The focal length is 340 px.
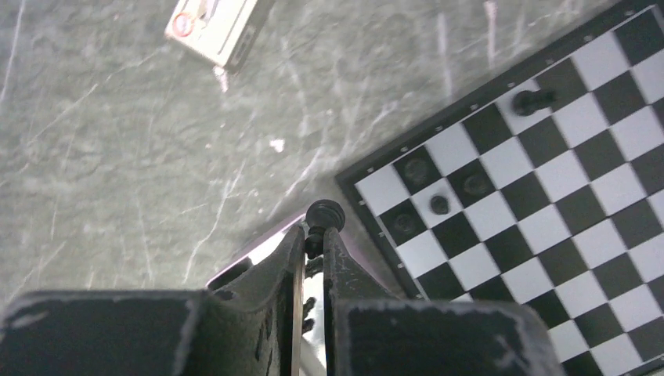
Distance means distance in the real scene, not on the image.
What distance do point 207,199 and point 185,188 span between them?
0.024 m

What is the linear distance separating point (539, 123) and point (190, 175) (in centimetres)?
29.8

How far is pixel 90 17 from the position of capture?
296 millimetres

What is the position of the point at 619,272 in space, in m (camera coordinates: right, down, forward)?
(0.236, 0.068, 0.273)

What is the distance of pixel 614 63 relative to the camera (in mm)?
253

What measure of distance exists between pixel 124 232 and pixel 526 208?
1.186 ft

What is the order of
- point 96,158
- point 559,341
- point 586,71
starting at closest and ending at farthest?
point 586,71 → point 559,341 → point 96,158

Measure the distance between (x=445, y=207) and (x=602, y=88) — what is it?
14.9 cm

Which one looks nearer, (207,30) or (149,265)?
(207,30)

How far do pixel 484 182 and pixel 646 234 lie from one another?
135 millimetres

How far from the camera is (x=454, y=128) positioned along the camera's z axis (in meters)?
0.268

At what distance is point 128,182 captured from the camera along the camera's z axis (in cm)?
31.4

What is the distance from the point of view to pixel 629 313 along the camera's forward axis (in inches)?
10.91

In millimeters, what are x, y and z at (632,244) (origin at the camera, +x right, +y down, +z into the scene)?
(243, 44, 270)

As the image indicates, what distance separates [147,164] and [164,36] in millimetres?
114

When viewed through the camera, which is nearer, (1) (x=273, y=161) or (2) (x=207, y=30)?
(2) (x=207, y=30)

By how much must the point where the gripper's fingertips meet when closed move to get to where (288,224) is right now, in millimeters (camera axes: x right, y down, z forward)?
(-30, 12, 140)

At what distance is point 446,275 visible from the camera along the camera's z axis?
28.6cm

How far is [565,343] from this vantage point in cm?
28.5

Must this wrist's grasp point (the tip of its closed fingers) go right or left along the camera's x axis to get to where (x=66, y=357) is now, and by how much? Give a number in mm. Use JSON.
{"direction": "left", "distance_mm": 18}

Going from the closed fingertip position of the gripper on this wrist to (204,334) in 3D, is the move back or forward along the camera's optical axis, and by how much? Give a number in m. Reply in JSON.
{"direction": "back", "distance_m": 0.116}

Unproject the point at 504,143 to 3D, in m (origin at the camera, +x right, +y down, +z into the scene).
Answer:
(0.138, -0.037, 0.267)

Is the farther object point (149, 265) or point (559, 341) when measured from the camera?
point (149, 265)

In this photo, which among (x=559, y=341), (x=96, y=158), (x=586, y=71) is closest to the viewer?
(x=586, y=71)

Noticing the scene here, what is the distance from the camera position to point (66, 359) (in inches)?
1.18

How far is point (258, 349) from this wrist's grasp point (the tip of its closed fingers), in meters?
0.097

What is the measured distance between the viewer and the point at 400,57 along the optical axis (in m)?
0.280
